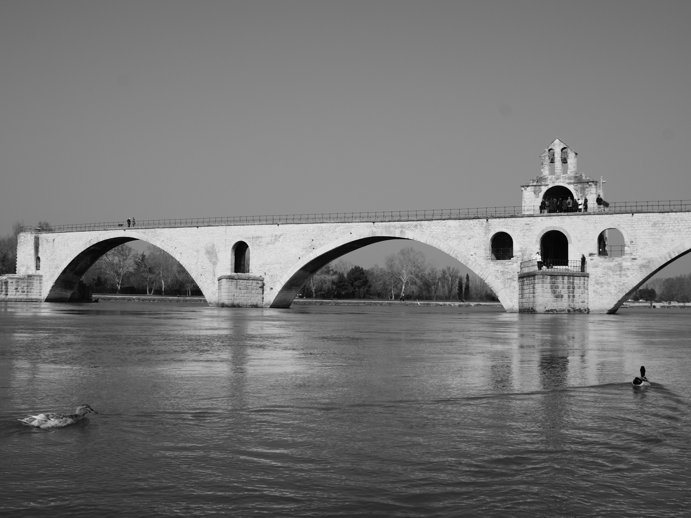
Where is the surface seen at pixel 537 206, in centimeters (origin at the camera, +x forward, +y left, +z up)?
(4241, -1180, 323)

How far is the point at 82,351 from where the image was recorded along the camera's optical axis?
11.5 metres

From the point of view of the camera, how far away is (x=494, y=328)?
2150 cm

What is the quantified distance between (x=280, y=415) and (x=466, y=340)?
10.4 metres

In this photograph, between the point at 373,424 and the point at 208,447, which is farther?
the point at 373,424

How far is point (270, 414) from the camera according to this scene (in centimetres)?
583

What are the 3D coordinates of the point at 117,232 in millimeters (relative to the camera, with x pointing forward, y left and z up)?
(54146, 18040, 2066)

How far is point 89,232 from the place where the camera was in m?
55.6

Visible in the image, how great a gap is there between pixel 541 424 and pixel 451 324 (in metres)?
19.4

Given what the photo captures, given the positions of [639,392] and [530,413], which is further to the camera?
[639,392]

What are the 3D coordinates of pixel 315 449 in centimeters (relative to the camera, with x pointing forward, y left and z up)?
(459, 20, -127)

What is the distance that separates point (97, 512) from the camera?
331cm

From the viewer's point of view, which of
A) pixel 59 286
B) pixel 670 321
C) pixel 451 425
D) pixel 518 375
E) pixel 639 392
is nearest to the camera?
pixel 451 425

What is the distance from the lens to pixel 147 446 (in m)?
4.59

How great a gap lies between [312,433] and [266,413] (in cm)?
89

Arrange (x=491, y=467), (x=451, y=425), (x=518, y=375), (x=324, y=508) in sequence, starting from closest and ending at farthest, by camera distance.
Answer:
(x=324, y=508), (x=491, y=467), (x=451, y=425), (x=518, y=375)

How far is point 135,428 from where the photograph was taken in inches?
203

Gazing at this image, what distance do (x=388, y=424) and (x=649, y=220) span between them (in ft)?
115

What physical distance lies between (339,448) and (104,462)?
4.90ft

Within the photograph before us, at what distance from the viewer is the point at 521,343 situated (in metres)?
14.5

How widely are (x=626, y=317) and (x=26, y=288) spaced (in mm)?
47355

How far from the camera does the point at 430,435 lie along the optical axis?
16.5 feet

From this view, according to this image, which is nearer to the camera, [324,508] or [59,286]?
[324,508]
